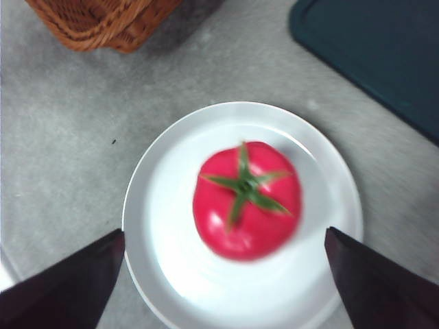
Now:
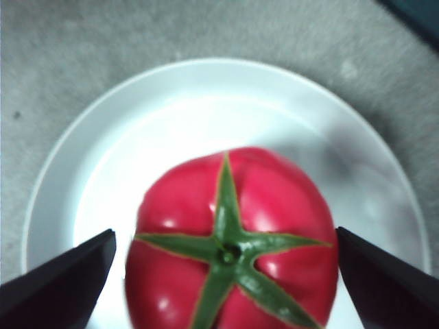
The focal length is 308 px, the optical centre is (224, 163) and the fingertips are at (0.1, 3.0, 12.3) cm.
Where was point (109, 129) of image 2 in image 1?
[173, 145]
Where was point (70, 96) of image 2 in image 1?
[148, 128]
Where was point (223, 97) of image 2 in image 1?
[239, 123]
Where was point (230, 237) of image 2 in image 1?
[245, 179]
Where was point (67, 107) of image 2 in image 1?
[145, 135]
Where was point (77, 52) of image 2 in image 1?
[152, 103]
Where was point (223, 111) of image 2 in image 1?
[239, 131]
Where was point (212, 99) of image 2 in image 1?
[233, 124]
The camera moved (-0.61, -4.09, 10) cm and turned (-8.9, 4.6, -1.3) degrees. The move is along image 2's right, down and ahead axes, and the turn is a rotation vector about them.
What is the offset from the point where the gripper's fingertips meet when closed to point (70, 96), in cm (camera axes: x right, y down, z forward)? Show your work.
Same point in image 1: (148, 128)
Lens distortion: small
With the camera's turn undone = (148, 128) rotated by (8.9, -4.6, 1.3) degrees = (120, 75)
Parallax in x = 120 - 70 = 50 px
Pixels from centre = 120 - 224 = -104 px
Depth = (focal length * move right - pixels from centre * move ahead) / parallax = (308 * (-0.61) - (-104) * 10) / 50 = (-187.88 - (-1040)) / 50 = 852.12 / 50 = 17.0 cm
Right of the camera = (x - centre x) * depth / focal length = (70 - 224) * 17.0 / 308 = -8.5 cm
Down from the camera = (y - centre y) * depth / focal length = (96 - 163) * 17.0 / 308 = -3.7 cm
From the fingertips = (right, down, depth) - fingertips = (-8.5, -3.7, 17.0) - (0.1, 3.0, 12.3) = (-8.6, -6.7, 4.7) cm
Between the fingers? no
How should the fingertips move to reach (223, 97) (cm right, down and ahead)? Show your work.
Same point in image 1: (239, 123)
Lens distortion: small
With the camera's turn undone = (239, 123) rotated by (8.9, -4.6, 1.3) degrees = (216, 73)
Parallax in y = 73 - 97 = -24 px
Pixels from centre = 73 - 163 = -90 px
Depth = (focal length * move down - pixels from centre * move ahead) / parallax = (308 * (-4.09) - (-90) * 10) / (-24) = (-1259.72 - (-900)) / (-24) = -359.72 / (-24) = 15.0 cm
Right of the camera = (x - centre x) * depth / focal length = (223 - 224) * 15.0 / 308 = 0.0 cm
Down from the camera = (y - centre y) * depth / focal length = (97 - 163) * 15.0 / 308 = -3.2 cm
From the fingertips = (right, down, depth) - fingertips = (0.0, -3.2, 15.0) - (0.1, 3.0, 12.3) = (-0.1, -6.2, 2.7) cm
Between the fingers? no
